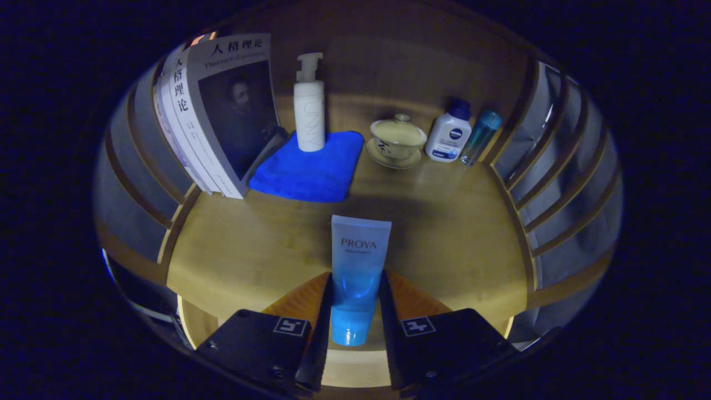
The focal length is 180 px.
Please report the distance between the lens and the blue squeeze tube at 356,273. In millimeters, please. 122 mm
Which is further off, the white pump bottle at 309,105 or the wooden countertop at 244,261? The white pump bottle
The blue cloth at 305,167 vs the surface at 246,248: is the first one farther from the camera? Yes
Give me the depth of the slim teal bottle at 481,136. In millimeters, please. 235 mm
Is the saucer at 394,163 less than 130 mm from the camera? No
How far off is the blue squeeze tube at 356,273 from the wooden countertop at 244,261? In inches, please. 5.1 in
